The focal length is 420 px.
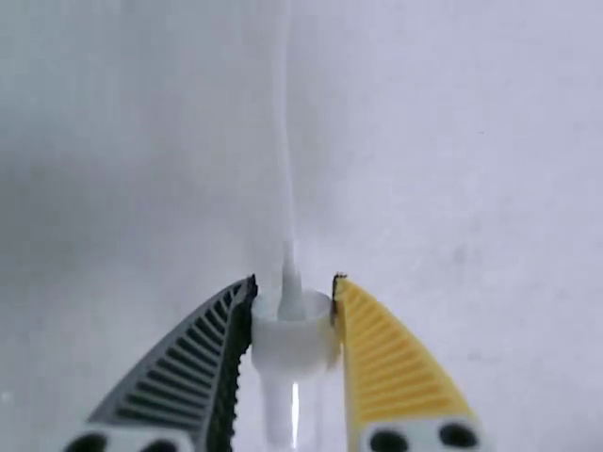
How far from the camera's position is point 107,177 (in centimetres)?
14.6

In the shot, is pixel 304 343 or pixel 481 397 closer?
pixel 304 343

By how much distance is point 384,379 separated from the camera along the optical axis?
0.306ft

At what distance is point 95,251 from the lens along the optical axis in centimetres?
14.8

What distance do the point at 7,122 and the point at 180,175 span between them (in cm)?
5.7

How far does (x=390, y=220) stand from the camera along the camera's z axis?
0.531 ft

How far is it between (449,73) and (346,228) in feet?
0.231

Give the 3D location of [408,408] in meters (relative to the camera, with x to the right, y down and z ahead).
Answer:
(0.021, 0.036, 0.085)

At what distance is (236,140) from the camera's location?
0.148 metres

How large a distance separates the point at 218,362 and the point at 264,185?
0.237 feet

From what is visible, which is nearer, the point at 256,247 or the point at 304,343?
the point at 304,343

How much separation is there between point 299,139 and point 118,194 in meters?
0.066

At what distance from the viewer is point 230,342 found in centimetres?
10.5

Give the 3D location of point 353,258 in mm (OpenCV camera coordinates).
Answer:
(19, 12, 161)

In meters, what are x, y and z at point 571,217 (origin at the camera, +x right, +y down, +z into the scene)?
(0.108, -0.004, 0.172)

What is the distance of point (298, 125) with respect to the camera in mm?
152

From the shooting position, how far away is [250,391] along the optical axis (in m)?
0.161

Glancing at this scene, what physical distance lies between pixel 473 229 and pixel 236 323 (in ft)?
0.339

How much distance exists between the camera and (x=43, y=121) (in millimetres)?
139

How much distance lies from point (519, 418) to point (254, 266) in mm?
124
